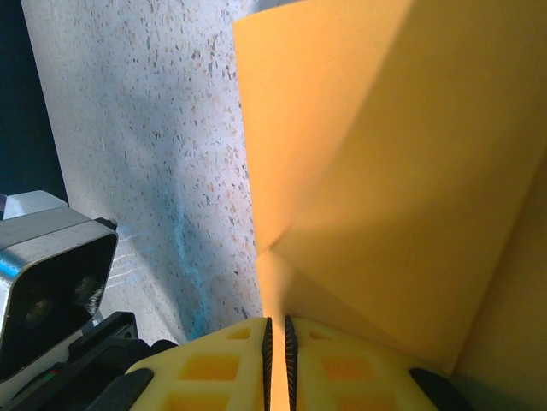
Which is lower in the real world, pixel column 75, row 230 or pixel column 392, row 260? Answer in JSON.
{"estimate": "pixel column 392, row 260"}
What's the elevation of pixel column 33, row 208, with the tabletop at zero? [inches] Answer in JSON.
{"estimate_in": 2.1}
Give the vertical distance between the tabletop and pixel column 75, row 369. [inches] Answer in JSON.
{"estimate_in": 2.2}
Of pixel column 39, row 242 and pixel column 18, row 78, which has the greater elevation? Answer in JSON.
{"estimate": "pixel column 39, row 242"}
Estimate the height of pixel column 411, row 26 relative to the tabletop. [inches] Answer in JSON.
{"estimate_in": 0.0}
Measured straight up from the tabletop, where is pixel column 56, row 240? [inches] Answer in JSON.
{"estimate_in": 2.0}
